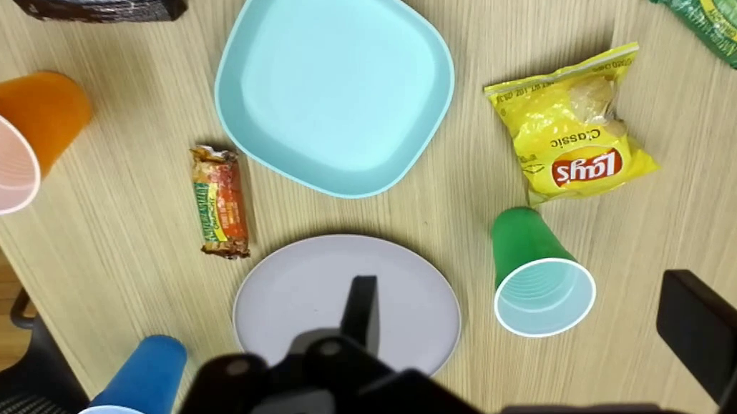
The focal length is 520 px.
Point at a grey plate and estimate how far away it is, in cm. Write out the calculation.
Location: (290, 299)
Endpoints: (237, 296), (458, 308)
Size in pixels = √((458 - 237)² + (308 - 296)²) = 221 px
True size ≈ 25.4 cm
Depth = focal length · true size / size in pixels = 520 · 25.4 / 221 = 59.8 cm
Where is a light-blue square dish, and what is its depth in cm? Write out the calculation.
Location: (335, 78)
Endpoints: (233, 28), (432, 135)
Size in pixels = √((432 - 233)² + (135 - 28)²) = 226 px
True size ≈ 18.7 cm
Depth = focal length · true size / size in pixels = 520 · 18.7 / 226 = 43.0 cm
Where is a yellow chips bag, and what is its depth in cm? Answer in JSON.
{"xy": [579, 155], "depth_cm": 47.4}
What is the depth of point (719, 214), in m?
0.568
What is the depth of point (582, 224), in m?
0.568
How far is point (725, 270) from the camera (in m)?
0.612
